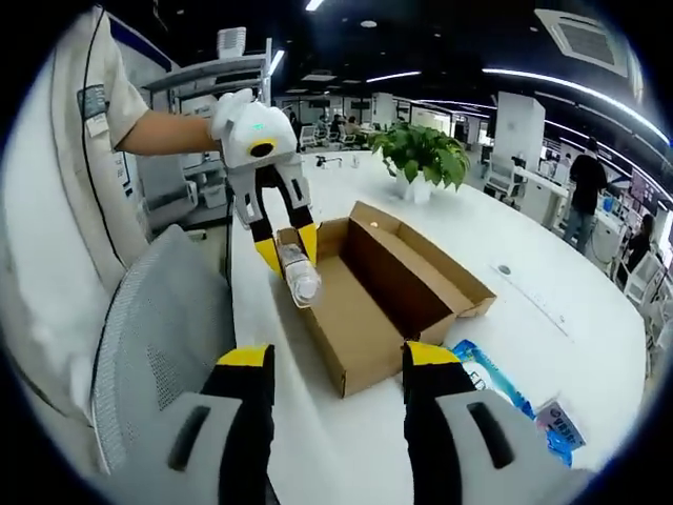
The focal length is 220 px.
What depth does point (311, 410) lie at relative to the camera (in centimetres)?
21.4

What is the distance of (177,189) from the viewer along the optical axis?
1710 mm

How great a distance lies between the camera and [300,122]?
5.364 m

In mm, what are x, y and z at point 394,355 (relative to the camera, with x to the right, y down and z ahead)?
(59, 110, 204)

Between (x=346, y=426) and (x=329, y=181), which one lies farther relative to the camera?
(x=329, y=181)

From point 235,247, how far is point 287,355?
0.336 meters

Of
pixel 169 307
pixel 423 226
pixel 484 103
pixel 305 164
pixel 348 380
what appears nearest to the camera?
pixel 348 380

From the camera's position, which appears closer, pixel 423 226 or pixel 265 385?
pixel 265 385

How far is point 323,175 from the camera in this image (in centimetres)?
109.2

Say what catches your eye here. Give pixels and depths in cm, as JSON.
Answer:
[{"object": "potted plant", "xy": [425, 158], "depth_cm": 65.3}]

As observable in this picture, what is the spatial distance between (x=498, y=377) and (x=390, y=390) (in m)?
0.150

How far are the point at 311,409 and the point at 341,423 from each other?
4.0 cm

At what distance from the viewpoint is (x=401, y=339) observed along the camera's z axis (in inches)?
11.95

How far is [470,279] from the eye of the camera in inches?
14.20

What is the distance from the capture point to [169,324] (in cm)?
21.9

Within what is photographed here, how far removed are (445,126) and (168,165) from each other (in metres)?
6.258

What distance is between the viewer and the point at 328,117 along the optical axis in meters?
5.631

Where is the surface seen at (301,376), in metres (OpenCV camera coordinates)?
(-0.048, 0.169, 0.256)
